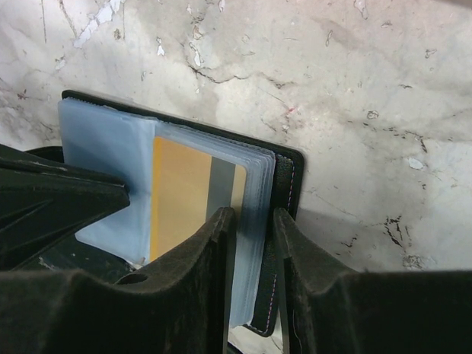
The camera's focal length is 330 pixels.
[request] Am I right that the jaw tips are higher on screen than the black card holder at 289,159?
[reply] No.
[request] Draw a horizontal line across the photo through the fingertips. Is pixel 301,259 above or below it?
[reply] Pixel 301,259 appears below the fingertips in the photo.
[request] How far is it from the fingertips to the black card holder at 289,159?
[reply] 3.0 centimetres in a straight line.
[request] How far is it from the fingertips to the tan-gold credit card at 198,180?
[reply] 3.2 centimetres in a straight line.
